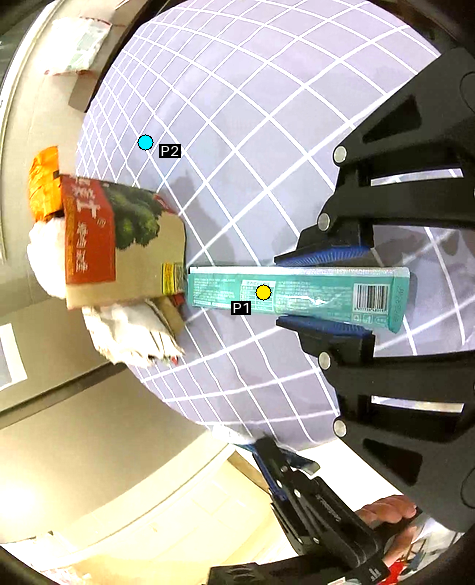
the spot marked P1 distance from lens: 5.6 in
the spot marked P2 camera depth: 7.4 in
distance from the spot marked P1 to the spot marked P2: 7.7 in
